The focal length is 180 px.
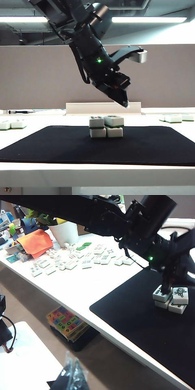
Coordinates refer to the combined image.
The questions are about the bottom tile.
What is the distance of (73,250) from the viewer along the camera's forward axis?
37.20 inches

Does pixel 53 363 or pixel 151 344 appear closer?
pixel 151 344

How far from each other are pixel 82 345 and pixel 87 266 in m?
0.777

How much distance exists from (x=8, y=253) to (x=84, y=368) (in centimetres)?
91.1

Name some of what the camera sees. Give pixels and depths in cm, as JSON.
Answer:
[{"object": "white pot", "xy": [66, 233], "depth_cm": 98.3}, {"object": "orange cloth", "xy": [37, 241], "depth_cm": 100.2}]

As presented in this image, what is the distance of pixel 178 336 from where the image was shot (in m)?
0.416

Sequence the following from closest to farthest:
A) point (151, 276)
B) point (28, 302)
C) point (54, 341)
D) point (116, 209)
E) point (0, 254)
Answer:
point (116, 209) → point (151, 276) → point (0, 254) → point (54, 341) → point (28, 302)

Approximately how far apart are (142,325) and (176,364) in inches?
4.70

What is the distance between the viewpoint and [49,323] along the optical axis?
1.432m

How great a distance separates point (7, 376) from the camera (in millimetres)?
449

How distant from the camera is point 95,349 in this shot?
1.342 metres

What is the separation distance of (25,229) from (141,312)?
1067 millimetres

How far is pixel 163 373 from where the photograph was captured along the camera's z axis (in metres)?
0.368

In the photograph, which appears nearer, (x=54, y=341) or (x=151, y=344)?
(x=151, y=344)

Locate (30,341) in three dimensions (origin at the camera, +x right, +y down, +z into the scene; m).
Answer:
(-0.192, 0.139, 0.526)

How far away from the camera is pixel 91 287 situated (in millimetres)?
659

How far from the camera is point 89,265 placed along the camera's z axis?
30.57 inches

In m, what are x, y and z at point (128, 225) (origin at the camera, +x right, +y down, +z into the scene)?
(0.061, -0.131, 0.368)
